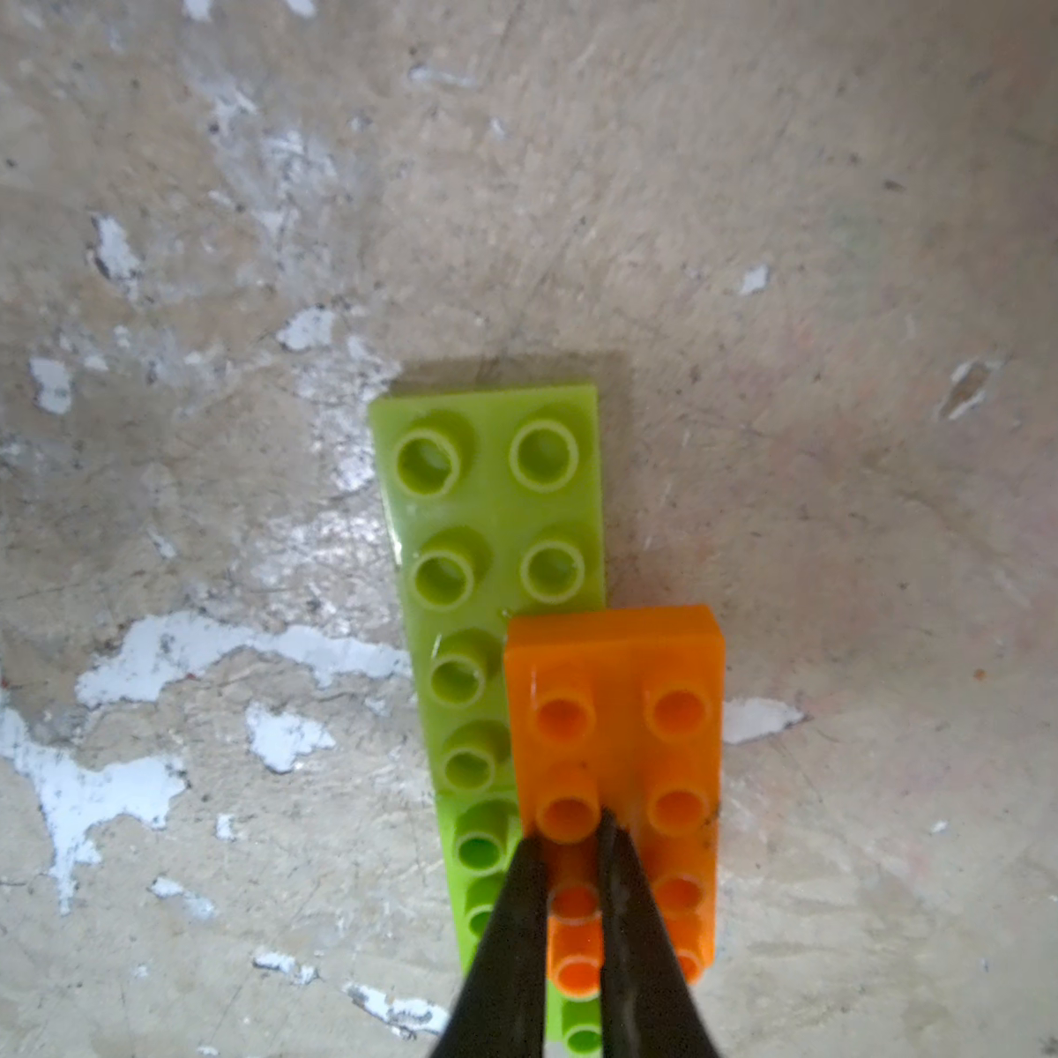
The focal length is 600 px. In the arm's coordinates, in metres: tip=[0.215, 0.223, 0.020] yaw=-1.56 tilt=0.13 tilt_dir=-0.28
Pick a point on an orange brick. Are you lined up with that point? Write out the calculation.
Orange brick: at (618, 733)
Spot straight below the gripper: (570, 866)
Offset right in the image ≈ 0.006 m
Offset up in the image ≈ 0.024 m
Image right, in the arm's axes = (cos(yaw), sin(yaw)) = (cos(-1.56), sin(-1.56)) = (0.011, -1.000)
Image up, in the arm's axes = (-sin(yaw), cos(yaw)) = (1.000, 0.011)
Move = offset right × image right + offset up × image up = 0.006 × (0.011, -1.000) + 0.024 × (1.000, 0.011) = (0.024, -0.006) m
Target = tip + move = (0.215, 0.223) + (0.024, -0.006) = (0.239, 0.217) m
Distance to move = √(0.024² + (-0.006)²) = 0.025 m
Lined up (within 0.02 m)? 0.025 ≥ 0.02, so no
